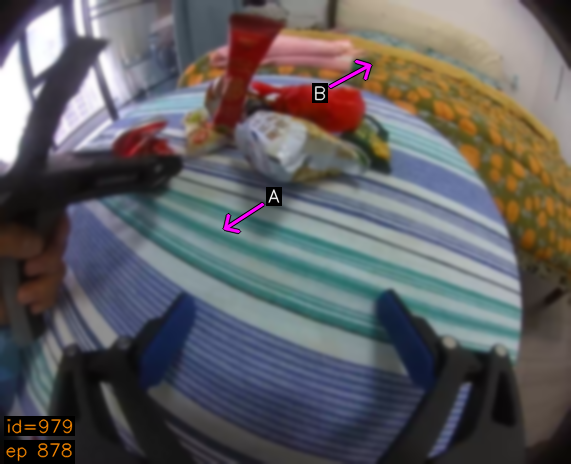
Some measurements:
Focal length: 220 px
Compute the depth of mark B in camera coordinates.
439mm, roughly.

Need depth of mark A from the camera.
Its depth is about 140mm.

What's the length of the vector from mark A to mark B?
roughly 622mm

